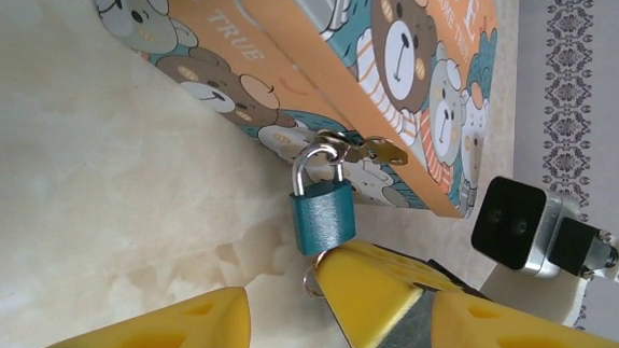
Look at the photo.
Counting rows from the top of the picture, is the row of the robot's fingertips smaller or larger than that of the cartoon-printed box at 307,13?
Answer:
The row number is larger for the robot's fingertips.
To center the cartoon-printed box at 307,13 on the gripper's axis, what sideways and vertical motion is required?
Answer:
Move 0.8 cm left and 5.9 cm up.
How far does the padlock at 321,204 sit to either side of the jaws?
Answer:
0.7 cm left.
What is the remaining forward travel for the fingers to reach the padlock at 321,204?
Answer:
Approximately 6.5 cm.
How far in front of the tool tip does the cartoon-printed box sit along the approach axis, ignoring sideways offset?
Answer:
3.0 cm ahead.
